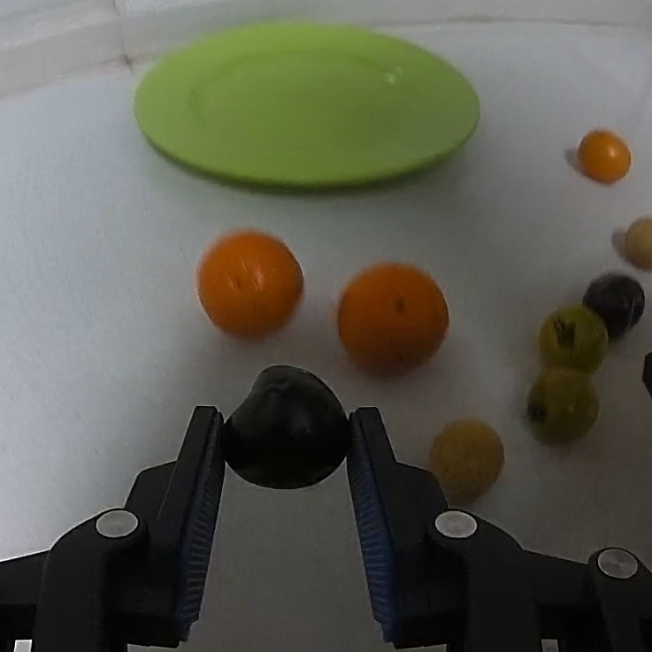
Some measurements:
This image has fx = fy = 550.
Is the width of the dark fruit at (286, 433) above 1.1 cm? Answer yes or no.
Yes.
